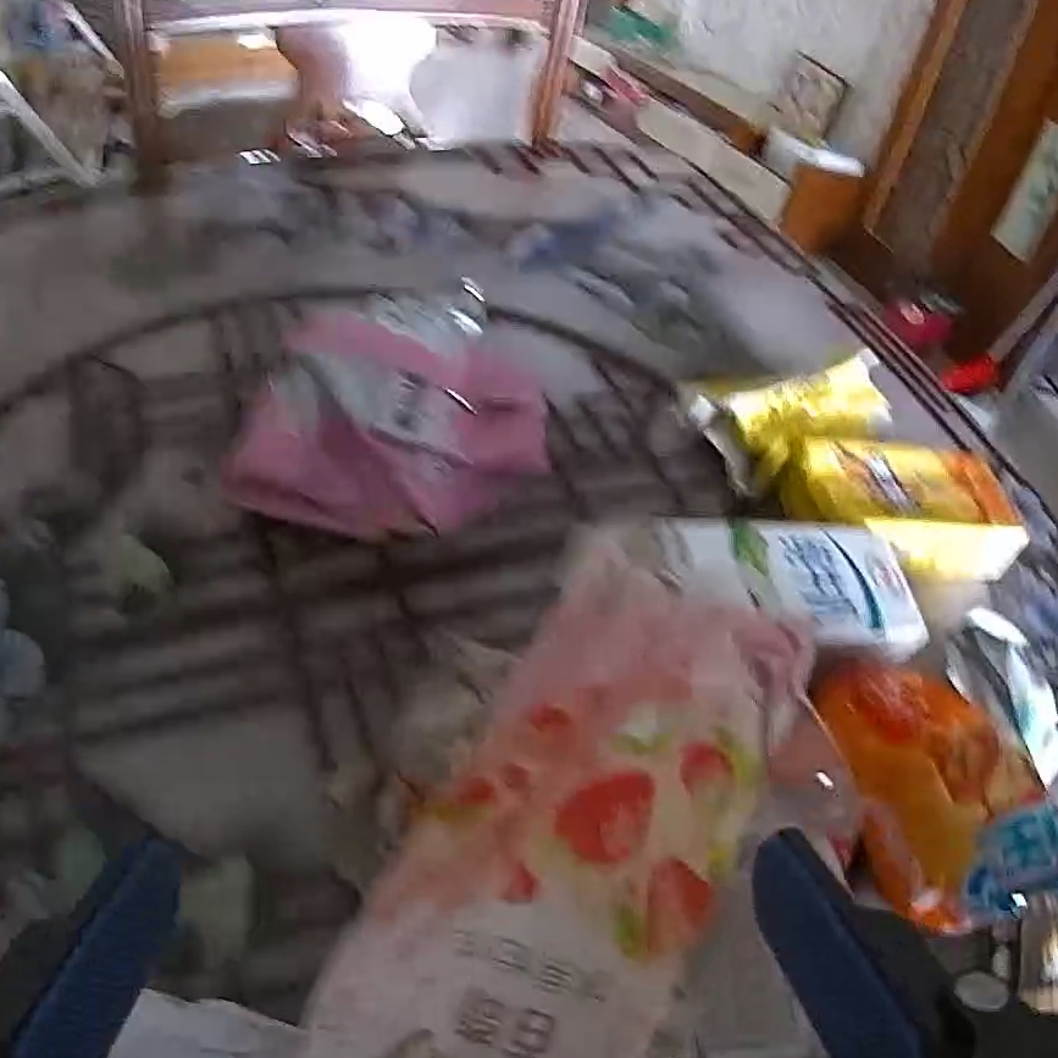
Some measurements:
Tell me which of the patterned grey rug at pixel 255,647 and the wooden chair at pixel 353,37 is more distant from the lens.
The farther one is the wooden chair.
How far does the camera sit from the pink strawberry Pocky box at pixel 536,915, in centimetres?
The depth is 13 cm.
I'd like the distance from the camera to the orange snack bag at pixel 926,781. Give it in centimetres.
Estimated at 21 cm.
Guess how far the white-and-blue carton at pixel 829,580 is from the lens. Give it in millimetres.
Depth: 262 mm.
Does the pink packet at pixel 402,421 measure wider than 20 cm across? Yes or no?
no
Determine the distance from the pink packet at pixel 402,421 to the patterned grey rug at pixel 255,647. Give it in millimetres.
Roughly 94 mm.
